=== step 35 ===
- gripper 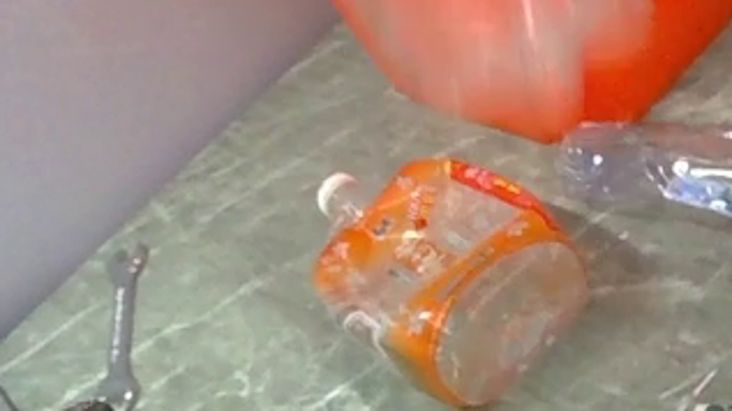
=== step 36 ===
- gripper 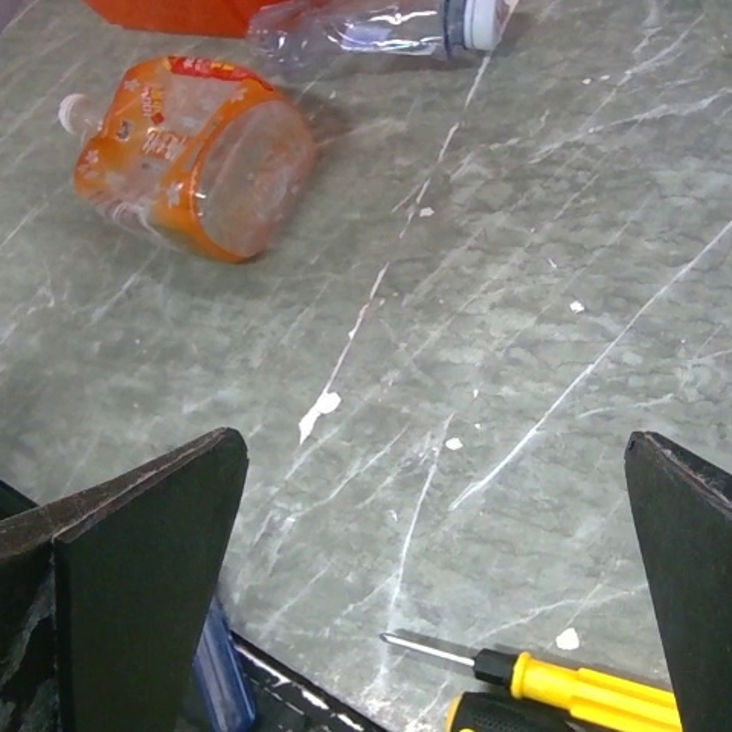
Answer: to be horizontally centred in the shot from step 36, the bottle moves right.
